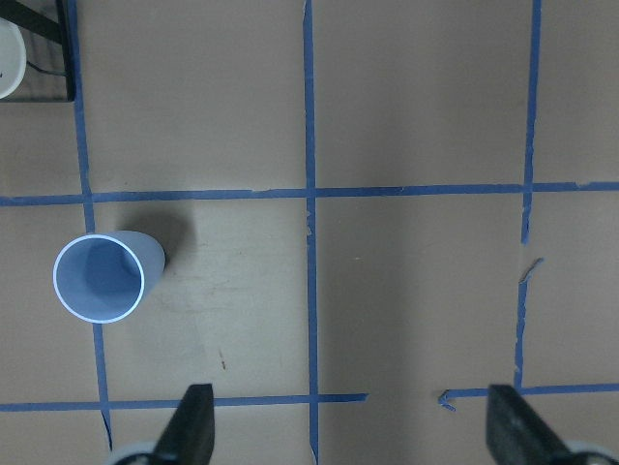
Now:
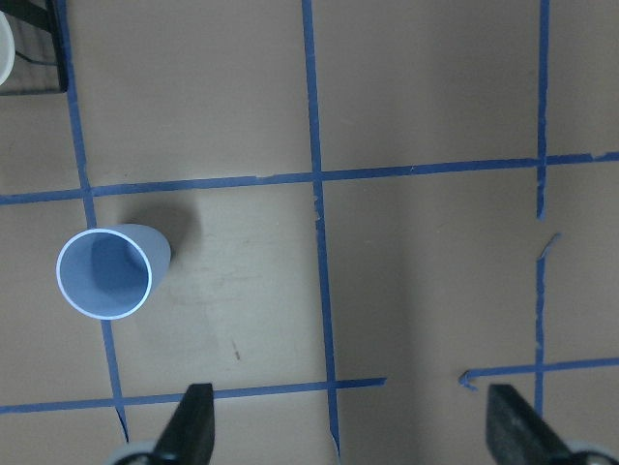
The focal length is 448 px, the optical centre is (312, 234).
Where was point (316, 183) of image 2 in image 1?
[309, 199]
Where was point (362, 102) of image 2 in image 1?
[356, 124]
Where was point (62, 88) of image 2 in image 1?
[69, 97]
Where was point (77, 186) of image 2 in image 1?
[79, 192]
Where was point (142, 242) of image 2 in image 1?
[137, 249]
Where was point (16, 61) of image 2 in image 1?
[27, 70]
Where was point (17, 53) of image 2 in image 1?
[28, 63]
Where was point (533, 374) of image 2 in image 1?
hidden
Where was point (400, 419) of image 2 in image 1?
[382, 436]
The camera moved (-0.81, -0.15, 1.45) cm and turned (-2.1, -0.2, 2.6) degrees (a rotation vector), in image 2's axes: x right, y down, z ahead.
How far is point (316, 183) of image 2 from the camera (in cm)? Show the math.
Same point in image 1: (309, 199)
Lens distortion: small
Corrected for the turn = (309, 199) rotated by (2.1, 0.2, -2.6) degrees = (309, 183)
Parallax in x = 309 - 316 = -7 px, too small to triangulate
Depth: about 47.6 cm
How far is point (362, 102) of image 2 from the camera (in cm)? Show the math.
Same point in image 1: (356, 124)
Lens distortion: small
Corrected for the turn = (356, 124) rotated by (2.1, 0.2, -2.6) degrees = (353, 104)
Parallax in x = 353 - 362 = -9 px, too small to triangulate
Depth: about 46.4 cm
